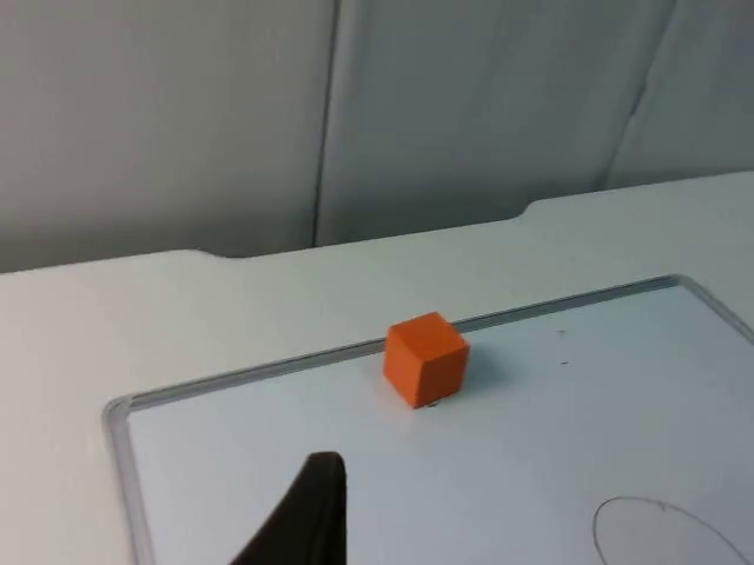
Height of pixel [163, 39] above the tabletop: 0.199 metres.
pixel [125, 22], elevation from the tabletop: 0.214 metres.
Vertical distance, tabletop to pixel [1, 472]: 0.000 metres.
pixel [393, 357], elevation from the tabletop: 0.035 metres.
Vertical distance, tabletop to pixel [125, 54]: 0.187 metres.
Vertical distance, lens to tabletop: 0.426 metres.
